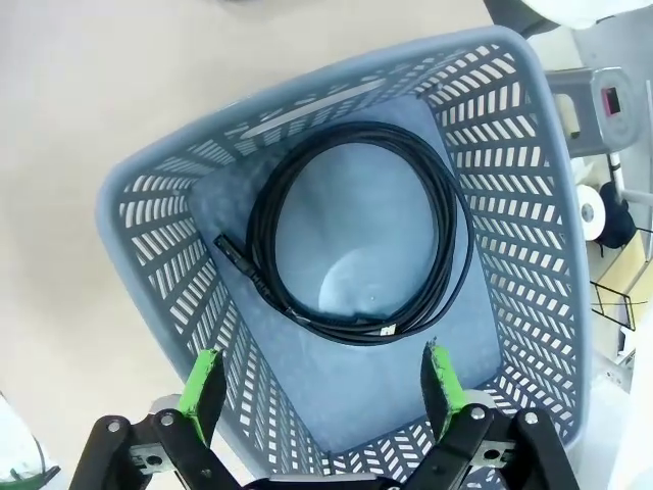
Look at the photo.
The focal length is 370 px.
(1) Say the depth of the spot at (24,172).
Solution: Estimated at 8.9 inches.
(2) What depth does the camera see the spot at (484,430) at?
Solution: Somewhere near 3.3 inches.
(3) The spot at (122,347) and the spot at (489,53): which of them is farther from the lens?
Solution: The spot at (122,347) is further away.
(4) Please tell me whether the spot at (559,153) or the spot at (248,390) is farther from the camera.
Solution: It's the spot at (248,390).
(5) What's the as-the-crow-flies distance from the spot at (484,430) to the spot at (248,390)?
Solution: About 6.5 inches, straight-line.
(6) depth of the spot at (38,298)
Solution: Estimated at 9.9 inches.
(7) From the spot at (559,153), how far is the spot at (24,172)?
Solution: They're about 14.9 inches apart.
